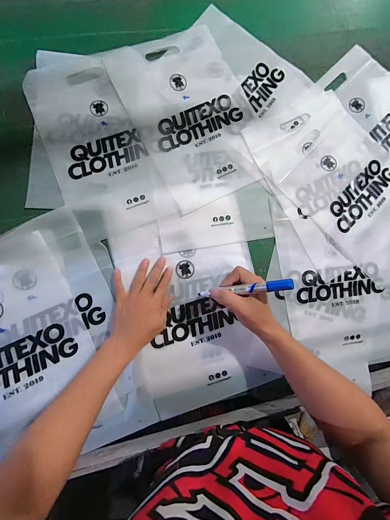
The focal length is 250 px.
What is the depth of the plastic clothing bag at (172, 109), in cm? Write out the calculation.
Edge pixels: (153, 41), (231, 192)
Actual span ≈ 36.0 cm
Apparent span = √((231 - 153)² + (192 - 41)²) = 170 px
Depth = focal length · actual span / apparent span = 250 · 36.0 / 170 = 52.9 cm
